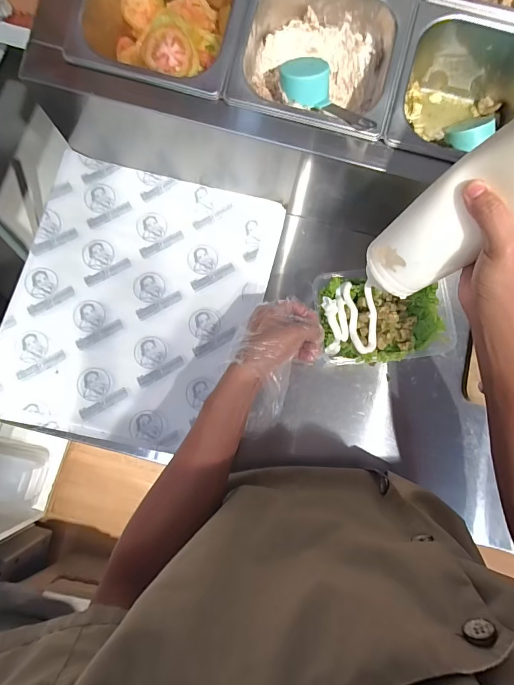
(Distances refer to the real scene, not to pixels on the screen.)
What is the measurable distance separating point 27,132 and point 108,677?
1176 millimetres

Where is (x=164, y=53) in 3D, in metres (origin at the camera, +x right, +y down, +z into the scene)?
(-0.103, -0.325, 0.431)

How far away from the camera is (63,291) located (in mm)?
519

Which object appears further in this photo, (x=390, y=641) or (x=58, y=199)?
(x=58, y=199)

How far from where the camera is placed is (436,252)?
13.51 inches

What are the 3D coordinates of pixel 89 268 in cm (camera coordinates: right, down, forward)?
(-22.5, -10.0, 52.3)

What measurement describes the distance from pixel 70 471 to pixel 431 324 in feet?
4.149

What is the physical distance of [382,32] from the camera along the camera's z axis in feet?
1.388

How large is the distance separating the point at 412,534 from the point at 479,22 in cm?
52.2

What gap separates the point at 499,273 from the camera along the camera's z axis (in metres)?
0.299

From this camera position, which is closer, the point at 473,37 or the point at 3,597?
the point at 473,37

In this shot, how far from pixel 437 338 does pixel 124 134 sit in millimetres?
524

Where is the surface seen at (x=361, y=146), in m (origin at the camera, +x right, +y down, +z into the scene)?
(0.120, -0.222, 0.423)

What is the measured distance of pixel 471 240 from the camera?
1.044 feet

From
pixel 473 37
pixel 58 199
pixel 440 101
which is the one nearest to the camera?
pixel 473 37

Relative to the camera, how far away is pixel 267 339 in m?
0.413

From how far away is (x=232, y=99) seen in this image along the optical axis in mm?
409

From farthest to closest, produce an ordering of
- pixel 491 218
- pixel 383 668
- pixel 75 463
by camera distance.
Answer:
pixel 75 463 → pixel 491 218 → pixel 383 668

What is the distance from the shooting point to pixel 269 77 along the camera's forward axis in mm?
456

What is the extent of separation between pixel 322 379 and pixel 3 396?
41.0cm

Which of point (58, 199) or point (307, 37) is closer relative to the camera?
point (307, 37)

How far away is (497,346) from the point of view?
32.3cm

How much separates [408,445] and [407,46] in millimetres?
470
